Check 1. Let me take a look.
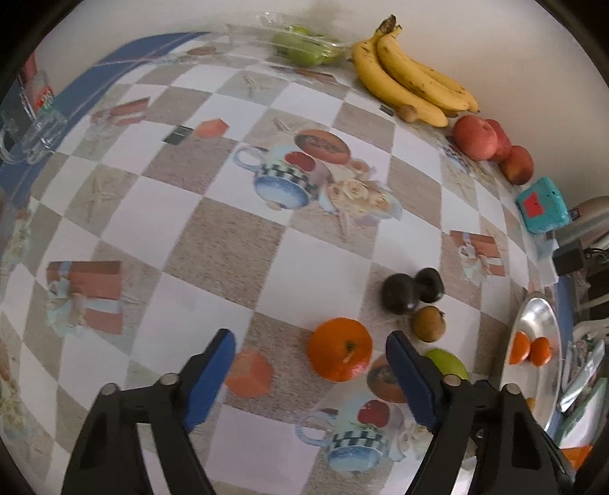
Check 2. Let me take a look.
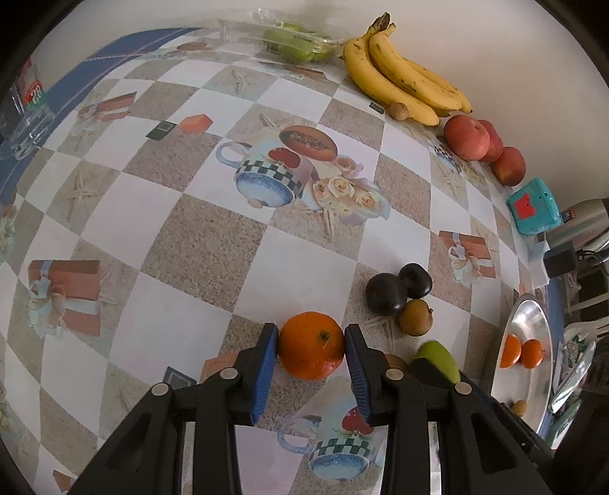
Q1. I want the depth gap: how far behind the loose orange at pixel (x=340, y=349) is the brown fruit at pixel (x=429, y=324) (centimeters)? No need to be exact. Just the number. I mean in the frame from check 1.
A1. 3

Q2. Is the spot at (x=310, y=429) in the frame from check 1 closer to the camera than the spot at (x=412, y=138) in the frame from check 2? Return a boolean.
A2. true

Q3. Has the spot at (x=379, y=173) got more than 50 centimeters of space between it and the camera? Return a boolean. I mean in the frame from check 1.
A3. false

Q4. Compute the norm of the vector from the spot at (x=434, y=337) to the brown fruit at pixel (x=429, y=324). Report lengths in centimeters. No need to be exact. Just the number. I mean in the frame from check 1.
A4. 1

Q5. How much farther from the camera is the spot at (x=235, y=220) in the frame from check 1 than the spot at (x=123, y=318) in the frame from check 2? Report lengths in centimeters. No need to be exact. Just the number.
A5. 5

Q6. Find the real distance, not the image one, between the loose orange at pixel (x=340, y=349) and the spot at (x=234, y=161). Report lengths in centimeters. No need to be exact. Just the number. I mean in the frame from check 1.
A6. 16

